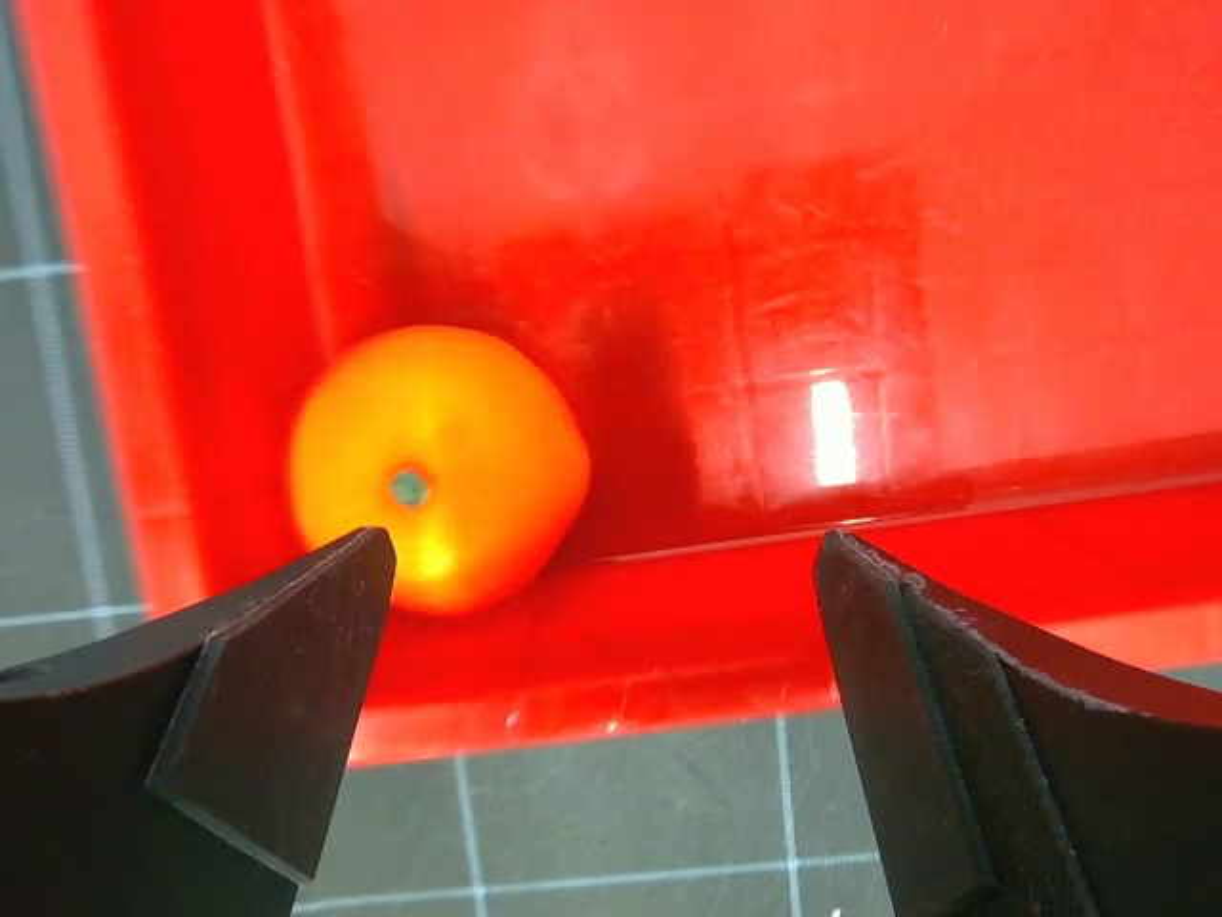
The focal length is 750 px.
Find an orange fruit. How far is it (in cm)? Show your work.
Location: (434, 438)
Edges: (316, 382), (556, 543)
Span in the image = sqrt((556 - 316)**2 + (543 - 382)**2) = 289 px
Actual span ~ 6.9 cm
Distance from the camera = focal length * actual span / span in the image = 750 * 6.9 / 289 = 17.9 cm
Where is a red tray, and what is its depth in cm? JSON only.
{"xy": [854, 262], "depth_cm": 21.6}
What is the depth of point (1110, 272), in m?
0.216
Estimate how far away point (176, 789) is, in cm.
7.7
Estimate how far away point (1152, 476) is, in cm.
22.2
